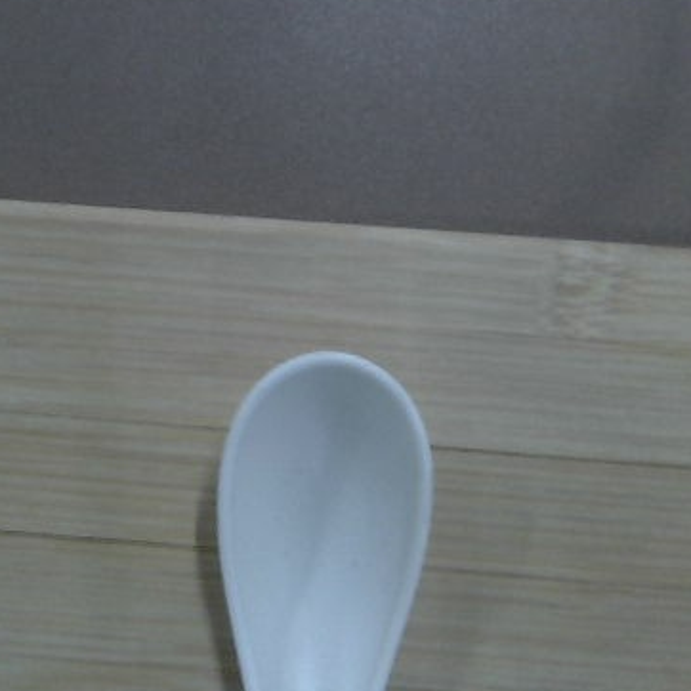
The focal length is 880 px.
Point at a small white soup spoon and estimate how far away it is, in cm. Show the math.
Position in the image: (323, 510)
Opposite edges: (222, 573), (420, 573)
Size in pixels = 420 − 222 = 198 px
Actual size ≈ 3.6 cm
Depth = focal length × actual size ÷ size in pixels = 880 × 3.6 ÷ 198 = 16.0 cm
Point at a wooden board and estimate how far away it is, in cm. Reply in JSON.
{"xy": [33, 376], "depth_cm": 17.2}
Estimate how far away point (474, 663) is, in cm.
16.7
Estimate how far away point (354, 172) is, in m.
0.183
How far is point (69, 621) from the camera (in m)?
0.168
